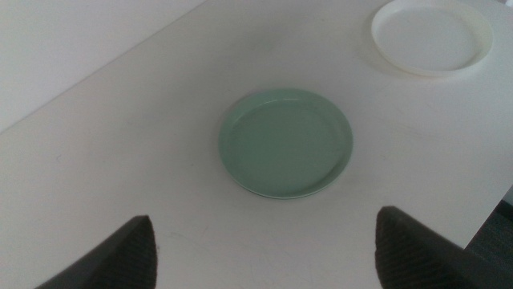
The gap from the gripper tips to the mint green bowl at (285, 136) is around 42.2 centimetres.
